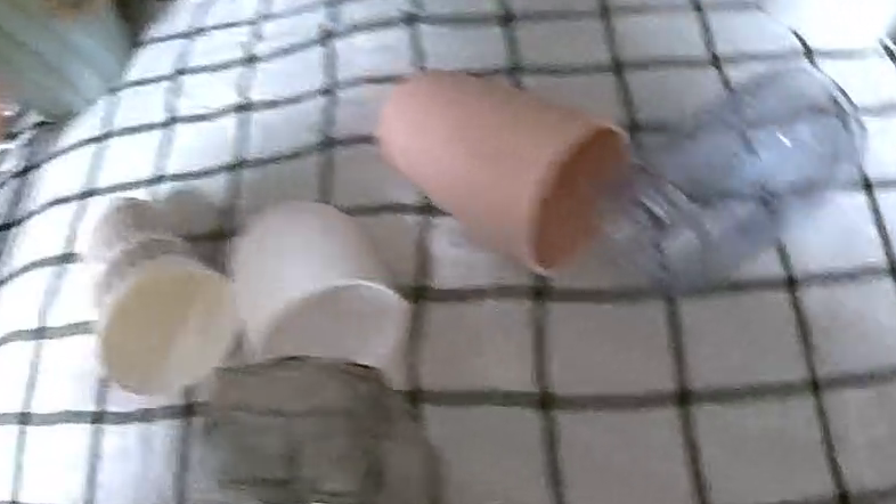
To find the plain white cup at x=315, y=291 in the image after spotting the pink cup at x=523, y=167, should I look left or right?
Left.
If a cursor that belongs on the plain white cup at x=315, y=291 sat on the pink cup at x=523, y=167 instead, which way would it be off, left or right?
Right.
